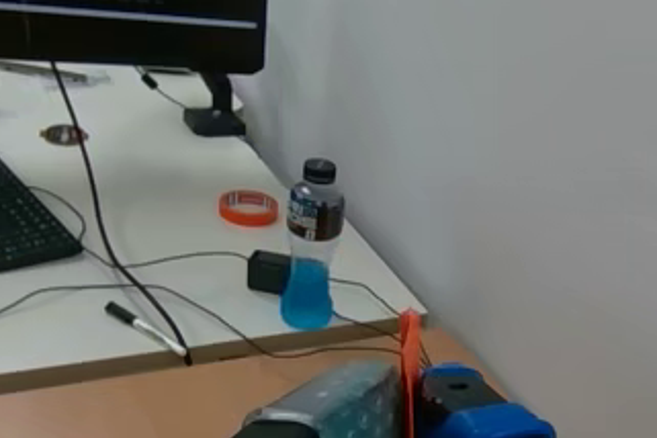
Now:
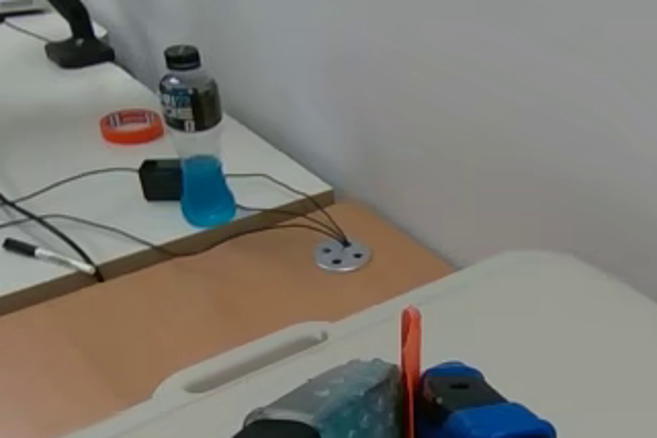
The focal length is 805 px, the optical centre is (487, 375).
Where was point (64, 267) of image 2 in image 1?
[157, 342]
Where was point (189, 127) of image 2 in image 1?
[309, 236]
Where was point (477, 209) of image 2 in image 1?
[570, 375]
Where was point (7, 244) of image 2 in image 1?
[108, 307]
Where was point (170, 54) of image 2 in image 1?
[309, 166]
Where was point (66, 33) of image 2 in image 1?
[206, 102]
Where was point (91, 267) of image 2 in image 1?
[182, 348]
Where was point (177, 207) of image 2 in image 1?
[276, 303]
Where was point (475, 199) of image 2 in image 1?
[571, 365]
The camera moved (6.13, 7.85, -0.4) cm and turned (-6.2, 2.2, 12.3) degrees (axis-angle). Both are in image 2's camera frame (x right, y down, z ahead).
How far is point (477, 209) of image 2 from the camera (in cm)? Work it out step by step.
In image 1: (570, 375)
Lens distortion: small
With the camera's turn undone = (570, 375) rotated by (6.2, -2.2, -12.3) degrees = (528, 274)
Parallax in y = 274 - 209 = 65 px
Pixels from centre = 274 - 375 = -101 px
Depth = (focal length * move down - pixels from centre * move ahead) / parallax = (805 * 7.85 - (-101) * (-0.4)) / 65 = (6319.25 - 40.4) / 65 = 6278.85 / 65 = 96.6 cm
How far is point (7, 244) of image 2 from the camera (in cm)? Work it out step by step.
In image 1: (108, 307)
Lens distortion: too large to triangulate
Depth by eye ~ 97.7 cm
